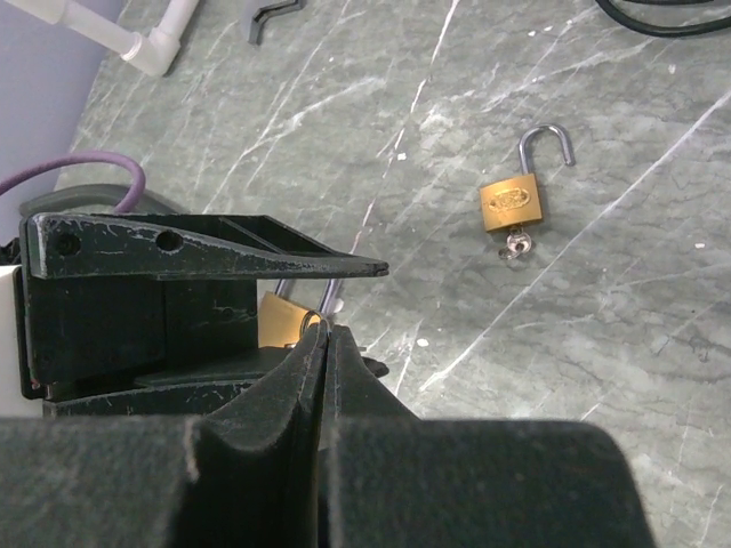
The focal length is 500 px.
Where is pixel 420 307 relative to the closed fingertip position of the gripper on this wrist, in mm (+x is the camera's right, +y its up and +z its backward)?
(50, -6, -204)

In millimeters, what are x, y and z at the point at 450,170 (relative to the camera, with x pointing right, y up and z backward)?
(61, 74, -359)

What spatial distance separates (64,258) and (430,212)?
0.252 meters

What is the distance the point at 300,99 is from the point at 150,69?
219 mm

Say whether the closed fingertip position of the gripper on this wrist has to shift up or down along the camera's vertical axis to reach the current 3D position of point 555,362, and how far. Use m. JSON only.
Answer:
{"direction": "down", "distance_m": 0.035}

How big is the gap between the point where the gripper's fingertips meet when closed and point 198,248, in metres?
0.063

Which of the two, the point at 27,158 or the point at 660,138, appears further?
the point at 27,158

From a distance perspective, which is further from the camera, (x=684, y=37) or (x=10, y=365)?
(x=684, y=37)

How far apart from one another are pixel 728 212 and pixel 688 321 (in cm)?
6.2

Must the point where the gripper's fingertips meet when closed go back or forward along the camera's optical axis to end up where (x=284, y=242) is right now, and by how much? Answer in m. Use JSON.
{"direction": "forward", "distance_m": 0.074}

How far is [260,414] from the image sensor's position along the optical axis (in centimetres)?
7.9

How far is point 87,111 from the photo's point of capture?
0.649 metres

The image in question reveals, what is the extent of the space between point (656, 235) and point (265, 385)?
10.59 inches

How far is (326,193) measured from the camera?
0.414 metres

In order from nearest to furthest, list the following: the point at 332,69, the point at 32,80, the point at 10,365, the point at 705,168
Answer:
the point at 10,365
the point at 705,168
the point at 332,69
the point at 32,80

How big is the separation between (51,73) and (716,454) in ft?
2.584

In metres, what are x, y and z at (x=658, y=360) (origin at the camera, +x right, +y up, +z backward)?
(0.160, -0.047, -0.275)

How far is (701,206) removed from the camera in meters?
0.277

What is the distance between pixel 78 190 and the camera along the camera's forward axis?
0.584 meters

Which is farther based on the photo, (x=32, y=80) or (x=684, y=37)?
(x=32, y=80)

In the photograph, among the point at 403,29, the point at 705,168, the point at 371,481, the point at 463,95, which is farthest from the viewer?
the point at 403,29

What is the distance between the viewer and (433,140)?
14.56 inches

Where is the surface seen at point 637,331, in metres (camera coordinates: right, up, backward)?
(0.153, -0.032, -0.282)

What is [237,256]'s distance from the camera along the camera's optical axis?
180 mm

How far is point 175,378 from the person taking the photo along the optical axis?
0.178m

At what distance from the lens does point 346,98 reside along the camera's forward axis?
0.420 metres

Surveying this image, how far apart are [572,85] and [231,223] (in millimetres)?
244
